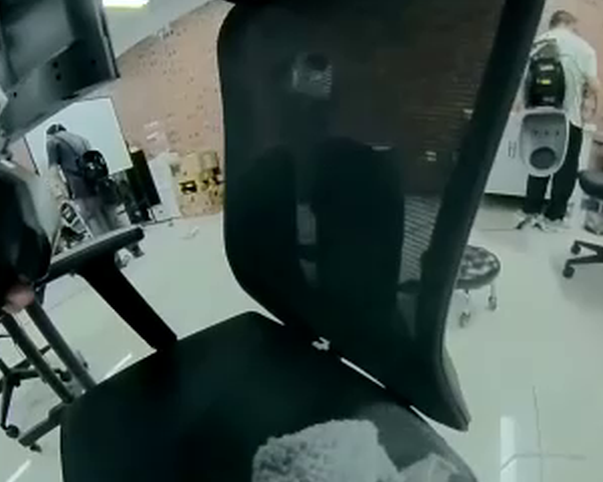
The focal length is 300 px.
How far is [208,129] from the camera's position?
3.966 m

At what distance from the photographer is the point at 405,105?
258mm

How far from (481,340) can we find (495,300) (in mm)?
261

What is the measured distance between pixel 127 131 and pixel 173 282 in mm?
3253

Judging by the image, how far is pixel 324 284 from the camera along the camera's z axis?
14.83 inches

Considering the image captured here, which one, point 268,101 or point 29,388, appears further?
point 29,388

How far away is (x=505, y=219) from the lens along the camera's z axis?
7.461ft

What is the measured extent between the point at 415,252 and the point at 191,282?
6.781 ft

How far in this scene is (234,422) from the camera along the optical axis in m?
0.357

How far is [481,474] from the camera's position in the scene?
57.2 centimetres

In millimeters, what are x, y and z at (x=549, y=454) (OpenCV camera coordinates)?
(729, 551, 566)

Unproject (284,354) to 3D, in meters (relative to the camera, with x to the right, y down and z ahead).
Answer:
(-0.029, 0.185, 0.475)

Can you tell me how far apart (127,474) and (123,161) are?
12.471ft

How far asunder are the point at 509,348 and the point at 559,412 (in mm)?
330

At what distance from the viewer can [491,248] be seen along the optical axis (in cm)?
183.5

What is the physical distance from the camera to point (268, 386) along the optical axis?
1.353ft

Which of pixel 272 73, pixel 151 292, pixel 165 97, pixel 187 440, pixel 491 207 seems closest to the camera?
pixel 187 440

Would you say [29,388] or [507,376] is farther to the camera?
[29,388]

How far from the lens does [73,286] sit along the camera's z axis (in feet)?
8.561

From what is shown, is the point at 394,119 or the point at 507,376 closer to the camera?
the point at 394,119

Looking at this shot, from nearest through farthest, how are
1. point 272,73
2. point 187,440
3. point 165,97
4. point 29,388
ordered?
point 187,440, point 272,73, point 29,388, point 165,97

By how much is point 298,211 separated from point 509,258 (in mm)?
1802

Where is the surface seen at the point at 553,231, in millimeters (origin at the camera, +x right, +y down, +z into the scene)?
(1893, -194, 1978)
